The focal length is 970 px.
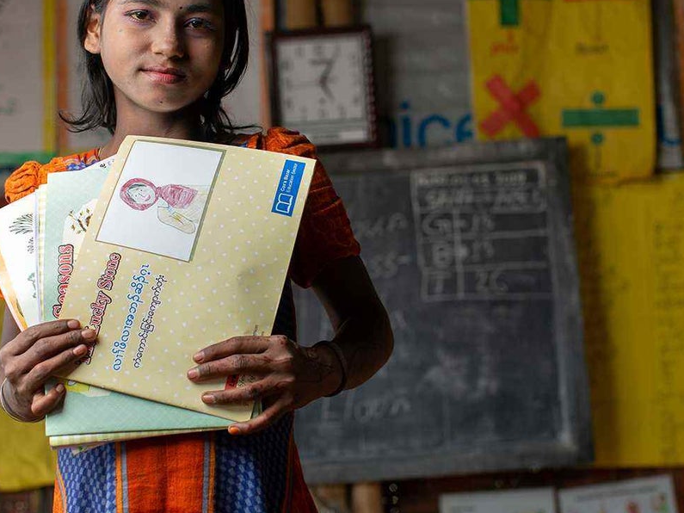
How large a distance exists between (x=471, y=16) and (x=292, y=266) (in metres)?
1.69

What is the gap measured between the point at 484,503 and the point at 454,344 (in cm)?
44

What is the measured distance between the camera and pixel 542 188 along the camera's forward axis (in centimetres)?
240

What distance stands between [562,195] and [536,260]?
6.7 inches

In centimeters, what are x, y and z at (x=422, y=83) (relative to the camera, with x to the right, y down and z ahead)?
(21, -45, 250)

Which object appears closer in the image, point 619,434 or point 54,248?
point 54,248

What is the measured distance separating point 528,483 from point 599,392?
0.99 ft

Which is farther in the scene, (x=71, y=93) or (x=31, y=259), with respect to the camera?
(x=71, y=93)

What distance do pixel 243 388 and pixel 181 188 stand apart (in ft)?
0.56

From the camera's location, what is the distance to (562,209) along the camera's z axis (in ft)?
7.82

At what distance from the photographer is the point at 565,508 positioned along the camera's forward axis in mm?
2543

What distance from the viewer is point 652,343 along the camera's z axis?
251cm

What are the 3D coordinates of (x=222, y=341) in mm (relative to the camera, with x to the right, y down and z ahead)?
(-95, 67, 771)

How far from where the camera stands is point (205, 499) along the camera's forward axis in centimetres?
80

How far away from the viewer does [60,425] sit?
2.50 ft

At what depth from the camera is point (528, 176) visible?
2398mm

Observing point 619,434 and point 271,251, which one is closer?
point 271,251

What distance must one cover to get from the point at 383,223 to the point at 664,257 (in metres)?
0.74

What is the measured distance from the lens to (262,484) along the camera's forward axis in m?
0.83

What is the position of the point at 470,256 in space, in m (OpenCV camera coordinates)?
(0.32, 0.00, 2.41)

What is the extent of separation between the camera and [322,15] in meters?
2.49
